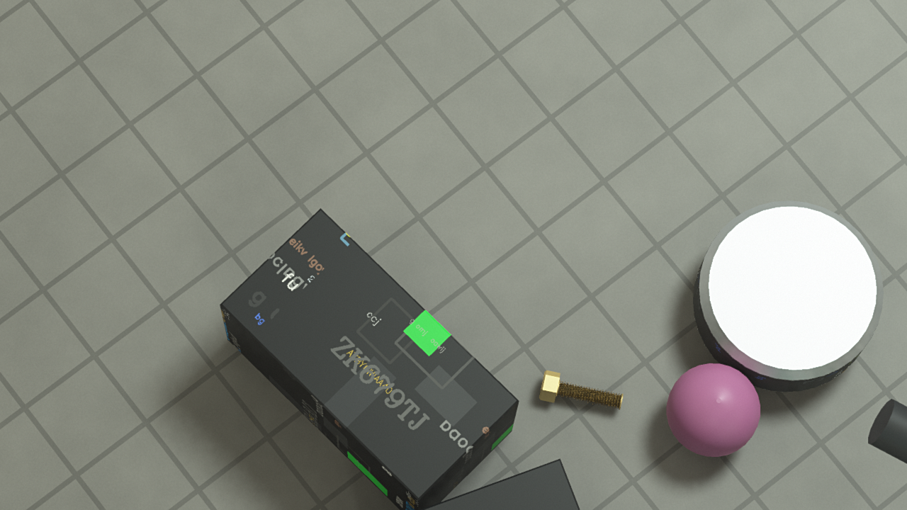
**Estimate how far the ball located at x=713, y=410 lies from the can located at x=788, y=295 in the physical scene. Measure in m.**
0.07 m

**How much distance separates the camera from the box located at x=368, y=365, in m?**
1.26 m

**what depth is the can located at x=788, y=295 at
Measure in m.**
1.32 m

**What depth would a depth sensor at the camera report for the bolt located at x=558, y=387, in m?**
1.33 m

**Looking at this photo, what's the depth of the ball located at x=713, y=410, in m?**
1.29 m

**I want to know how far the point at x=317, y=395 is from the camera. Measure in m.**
1.26 m

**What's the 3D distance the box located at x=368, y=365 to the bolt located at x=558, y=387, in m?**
0.11 m

